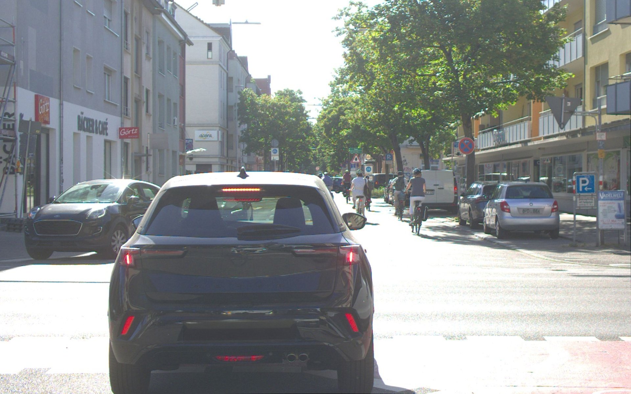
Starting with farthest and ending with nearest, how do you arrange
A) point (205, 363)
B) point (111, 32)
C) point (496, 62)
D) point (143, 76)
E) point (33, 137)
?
1. point (143, 76)
2. point (111, 32)
3. point (496, 62)
4. point (33, 137)
5. point (205, 363)

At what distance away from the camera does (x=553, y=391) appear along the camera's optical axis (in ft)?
26.7

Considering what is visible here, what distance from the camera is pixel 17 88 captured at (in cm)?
3058

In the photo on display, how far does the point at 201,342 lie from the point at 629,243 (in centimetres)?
2133

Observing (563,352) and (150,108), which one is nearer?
(563,352)

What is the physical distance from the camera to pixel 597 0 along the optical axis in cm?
4308

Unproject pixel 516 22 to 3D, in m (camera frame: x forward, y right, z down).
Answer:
(36.78, 6.64, -5.52)

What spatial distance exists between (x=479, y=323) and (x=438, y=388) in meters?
3.40

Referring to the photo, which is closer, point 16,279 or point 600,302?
point 600,302

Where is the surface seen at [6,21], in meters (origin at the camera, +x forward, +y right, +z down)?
(30.65, -8.36, -4.63)

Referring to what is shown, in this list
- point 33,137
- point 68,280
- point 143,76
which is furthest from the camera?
point 143,76

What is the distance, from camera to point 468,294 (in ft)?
46.1

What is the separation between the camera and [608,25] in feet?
137

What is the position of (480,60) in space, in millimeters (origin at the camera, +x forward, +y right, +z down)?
(39188, 5827, -4590)

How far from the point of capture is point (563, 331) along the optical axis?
10966mm

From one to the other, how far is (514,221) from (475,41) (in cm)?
869

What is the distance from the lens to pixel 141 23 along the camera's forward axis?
50393mm

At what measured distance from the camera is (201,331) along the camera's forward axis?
6.73 meters

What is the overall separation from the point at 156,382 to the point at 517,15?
30.4m

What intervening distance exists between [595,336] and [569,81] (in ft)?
108

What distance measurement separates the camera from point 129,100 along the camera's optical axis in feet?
152

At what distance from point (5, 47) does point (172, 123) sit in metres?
30.2

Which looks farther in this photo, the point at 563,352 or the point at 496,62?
the point at 496,62
